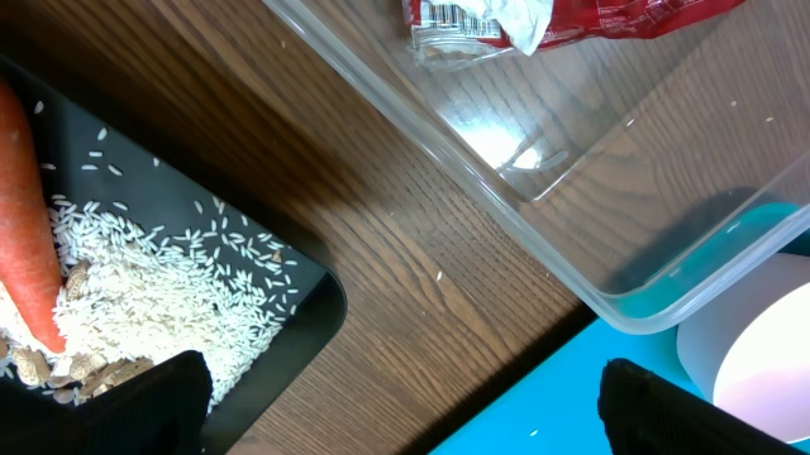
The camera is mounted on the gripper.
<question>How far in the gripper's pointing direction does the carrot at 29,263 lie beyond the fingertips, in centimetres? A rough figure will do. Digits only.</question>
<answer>8</answer>
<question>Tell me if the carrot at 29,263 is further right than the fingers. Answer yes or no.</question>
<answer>no</answer>
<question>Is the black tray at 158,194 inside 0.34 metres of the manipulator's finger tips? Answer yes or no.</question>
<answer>yes</answer>
